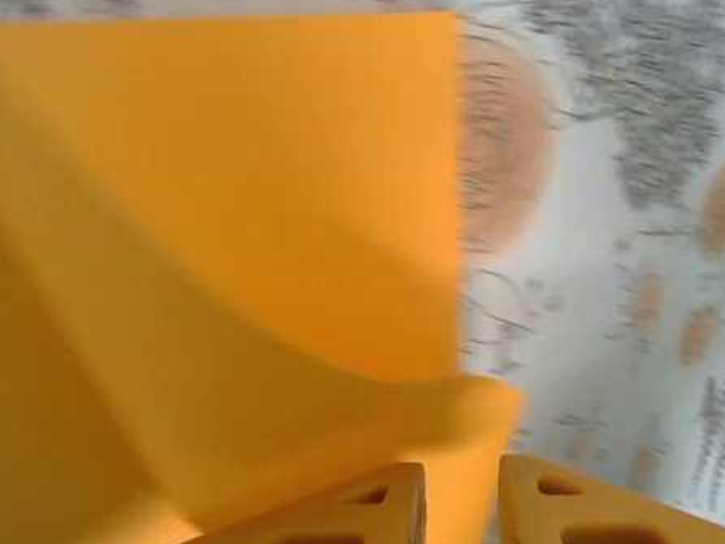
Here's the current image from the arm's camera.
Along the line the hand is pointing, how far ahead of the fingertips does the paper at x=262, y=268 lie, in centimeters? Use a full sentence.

Projected onto the approach axis, the distance from the fingertips to the paper at x=262, y=268 comes to 1.1 centimeters.

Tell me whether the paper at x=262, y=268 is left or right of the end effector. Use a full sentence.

Relative to the gripper, the paper at x=262, y=268 is on the left.

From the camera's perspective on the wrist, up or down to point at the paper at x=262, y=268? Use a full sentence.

To be aimed dead at the paper at x=262, y=268, I should move in my camera view up.

